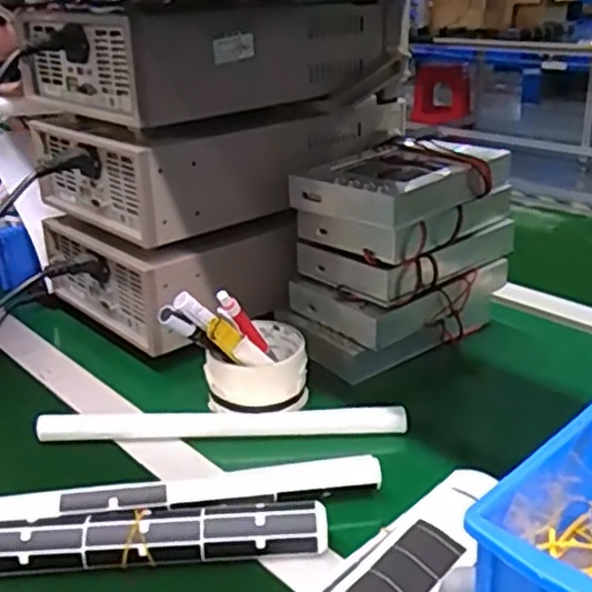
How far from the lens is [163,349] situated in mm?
690

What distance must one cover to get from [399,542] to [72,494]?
0.220 metres

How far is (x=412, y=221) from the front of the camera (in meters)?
0.630

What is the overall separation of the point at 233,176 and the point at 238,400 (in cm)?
21.7

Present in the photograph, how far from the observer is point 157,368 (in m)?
0.725

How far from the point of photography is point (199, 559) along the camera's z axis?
1.514 feet

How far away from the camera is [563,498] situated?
0.408 metres

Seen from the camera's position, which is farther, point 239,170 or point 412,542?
point 239,170

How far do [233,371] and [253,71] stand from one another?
0.905 feet

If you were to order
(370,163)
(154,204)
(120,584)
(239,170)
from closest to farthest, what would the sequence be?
(120,584)
(154,204)
(239,170)
(370,163)

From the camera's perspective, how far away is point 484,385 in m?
0.728

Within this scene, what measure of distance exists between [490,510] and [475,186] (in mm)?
424

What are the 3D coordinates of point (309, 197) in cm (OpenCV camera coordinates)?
(1.2, -9.1, 67.2)

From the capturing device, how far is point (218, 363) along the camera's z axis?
0.616 metres

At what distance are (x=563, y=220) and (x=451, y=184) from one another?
48.5cm

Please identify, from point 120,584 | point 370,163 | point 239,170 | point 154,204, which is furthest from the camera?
point 370,163

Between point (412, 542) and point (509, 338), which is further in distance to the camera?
point (509, 338)

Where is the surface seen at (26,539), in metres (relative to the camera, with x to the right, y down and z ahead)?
(-0.168, 0.151, 0.461)

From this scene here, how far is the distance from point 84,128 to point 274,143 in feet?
0.617

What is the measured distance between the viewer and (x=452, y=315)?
719mm

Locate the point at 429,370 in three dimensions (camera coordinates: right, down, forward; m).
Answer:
(0.131, 0.073, 0.722)

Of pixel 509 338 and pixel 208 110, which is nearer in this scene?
pixel 208 110

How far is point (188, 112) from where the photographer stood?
0.634 metres
